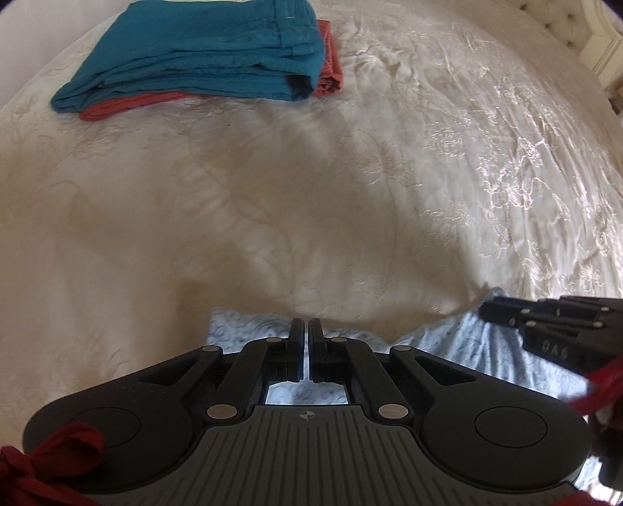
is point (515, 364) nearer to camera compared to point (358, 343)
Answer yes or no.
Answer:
No.
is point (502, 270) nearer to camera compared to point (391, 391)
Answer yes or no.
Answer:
No.
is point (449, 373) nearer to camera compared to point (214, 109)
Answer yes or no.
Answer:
Yes.
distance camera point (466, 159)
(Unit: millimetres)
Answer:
257
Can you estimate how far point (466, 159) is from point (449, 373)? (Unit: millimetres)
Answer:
261
